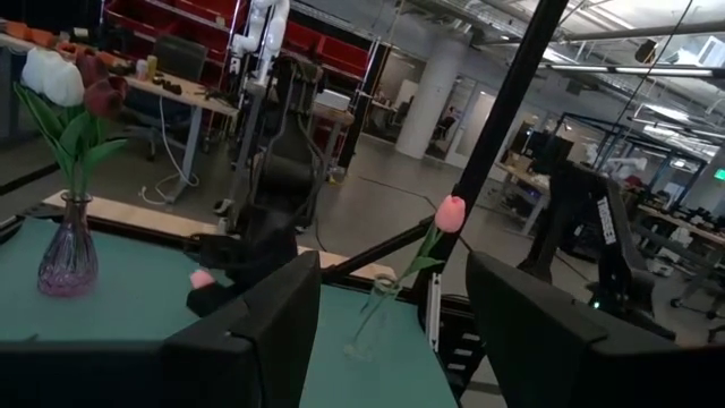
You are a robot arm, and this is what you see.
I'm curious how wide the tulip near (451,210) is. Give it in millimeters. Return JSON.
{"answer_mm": 35}
